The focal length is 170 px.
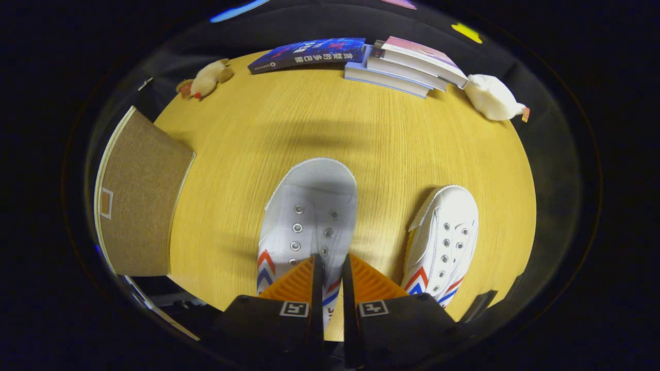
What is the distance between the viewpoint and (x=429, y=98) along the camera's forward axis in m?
0.240

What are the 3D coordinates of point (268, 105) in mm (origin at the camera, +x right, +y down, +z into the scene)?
(-115, -174, 244)

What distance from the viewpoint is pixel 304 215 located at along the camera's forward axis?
14.5 centimetres

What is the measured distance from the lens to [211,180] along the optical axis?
0.683ft

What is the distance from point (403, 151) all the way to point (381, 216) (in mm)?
103

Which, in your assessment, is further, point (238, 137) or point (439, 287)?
point (238, 137)

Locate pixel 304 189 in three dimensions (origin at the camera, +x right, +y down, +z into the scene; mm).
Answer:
(-27, -2, 149)

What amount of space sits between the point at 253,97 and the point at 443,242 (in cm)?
39.7

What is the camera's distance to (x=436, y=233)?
13.0 centimetres

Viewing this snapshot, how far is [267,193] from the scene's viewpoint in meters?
0.199

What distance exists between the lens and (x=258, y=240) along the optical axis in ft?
0.602

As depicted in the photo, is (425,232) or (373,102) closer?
(425,232)

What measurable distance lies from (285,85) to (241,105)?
9.8cm

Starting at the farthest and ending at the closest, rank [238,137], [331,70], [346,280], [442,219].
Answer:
[331,70] > [238,137] > [442,219] > [346,280]

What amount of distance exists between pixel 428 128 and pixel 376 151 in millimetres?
107

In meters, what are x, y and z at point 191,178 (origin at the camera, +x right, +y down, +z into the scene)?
(-0.246, -0.028, 0.211)

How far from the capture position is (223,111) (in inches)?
9.86

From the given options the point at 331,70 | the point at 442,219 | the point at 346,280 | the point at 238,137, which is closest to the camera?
the point at 346,280

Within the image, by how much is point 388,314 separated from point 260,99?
0.370 meters

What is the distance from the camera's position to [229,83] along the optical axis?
287 mm

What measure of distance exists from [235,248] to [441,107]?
0.425 meters

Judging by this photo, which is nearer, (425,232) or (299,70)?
(425,232)

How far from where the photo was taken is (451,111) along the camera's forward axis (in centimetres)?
23.0
